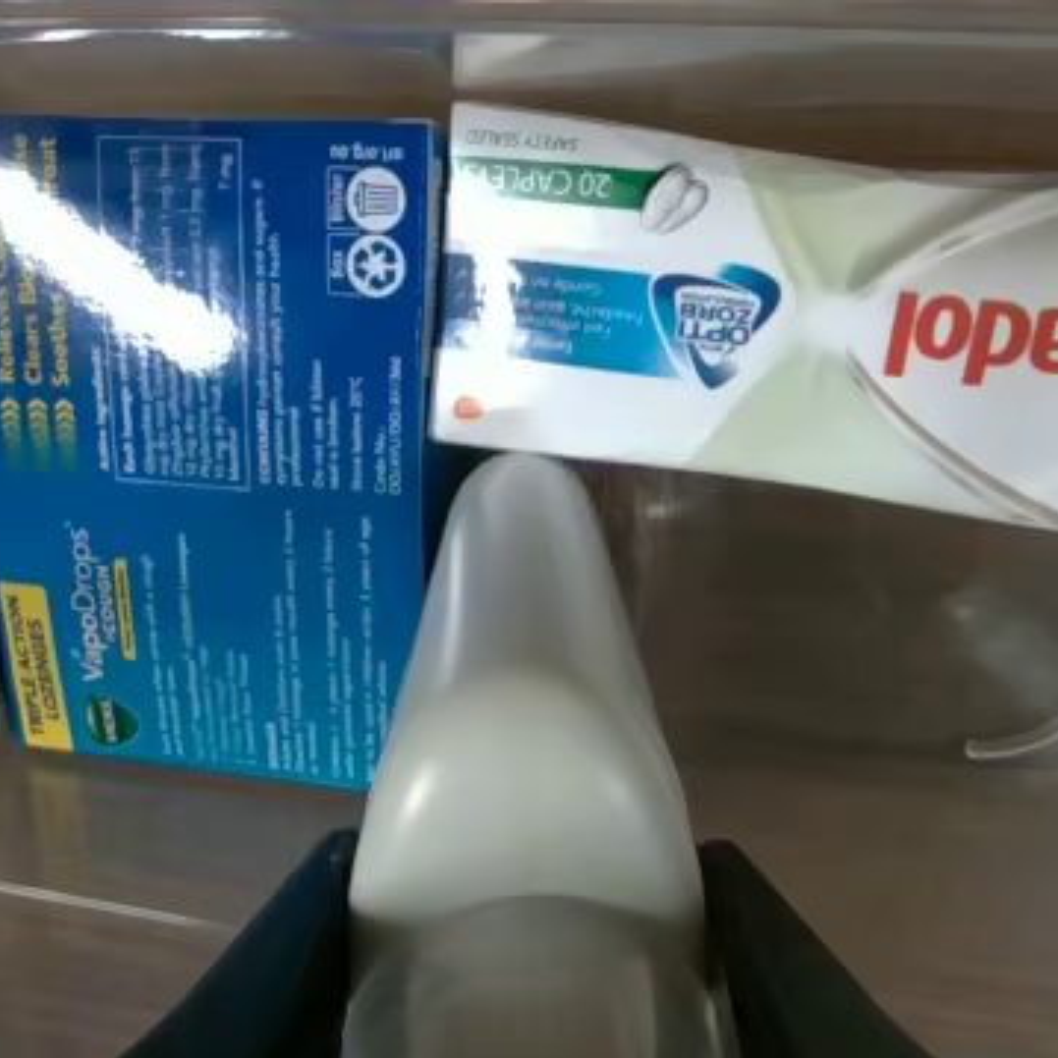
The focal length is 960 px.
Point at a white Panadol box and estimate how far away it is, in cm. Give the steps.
Location: (985, 343)
Opposite edges: (863, 492), (895, 173)
Apparent size = √((895 - 863)² + (492 - 173)²) = 321 px
Actual size ≈ 4.4 cm
Distance = focal length · actual size / apparent size = 960 · 4.4 / 321 = 13.2 cm
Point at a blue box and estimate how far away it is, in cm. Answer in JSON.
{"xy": [193, 254], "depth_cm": 14.4}
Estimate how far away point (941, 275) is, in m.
0.13
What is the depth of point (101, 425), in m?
0.15
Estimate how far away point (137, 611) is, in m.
0.16
